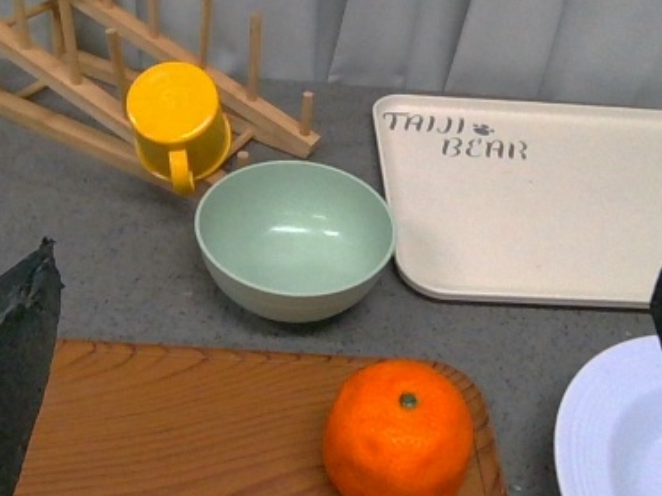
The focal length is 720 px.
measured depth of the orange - 12.9 inches
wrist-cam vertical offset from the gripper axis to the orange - down: 8.4 inches
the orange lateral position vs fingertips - right: 1.6 inches
